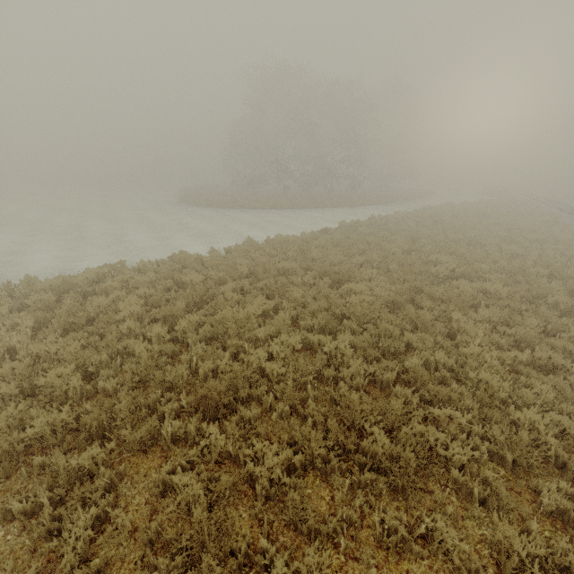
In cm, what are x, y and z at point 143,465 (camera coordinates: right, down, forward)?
(-210, 263, 421)

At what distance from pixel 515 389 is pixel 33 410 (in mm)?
8861

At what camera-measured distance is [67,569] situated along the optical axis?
9.69 ft

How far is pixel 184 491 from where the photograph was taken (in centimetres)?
358

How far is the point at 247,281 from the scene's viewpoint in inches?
406

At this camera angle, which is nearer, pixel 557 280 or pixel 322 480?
pixel 322 480

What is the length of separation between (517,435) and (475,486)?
1.34m

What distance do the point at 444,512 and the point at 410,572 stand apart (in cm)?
83

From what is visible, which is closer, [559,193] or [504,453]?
[504,453]

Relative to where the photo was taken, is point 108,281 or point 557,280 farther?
point 557,280

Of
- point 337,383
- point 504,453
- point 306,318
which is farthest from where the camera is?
point 306,318

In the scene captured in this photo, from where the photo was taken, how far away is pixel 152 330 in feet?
21.6

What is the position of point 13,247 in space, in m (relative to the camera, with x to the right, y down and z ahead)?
(-15.36, -2.24, 16.14)

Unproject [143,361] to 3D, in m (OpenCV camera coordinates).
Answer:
(-2.81, 1.46, 5.61)

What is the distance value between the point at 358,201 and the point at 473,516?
3476cm

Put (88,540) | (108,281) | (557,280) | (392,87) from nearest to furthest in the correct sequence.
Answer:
1. (88,540)
2. (108,281)
3. (557,280)
4. (392,87)

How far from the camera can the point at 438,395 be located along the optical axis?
201 inches

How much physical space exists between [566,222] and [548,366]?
23.9m

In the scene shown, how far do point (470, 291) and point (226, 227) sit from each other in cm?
1767
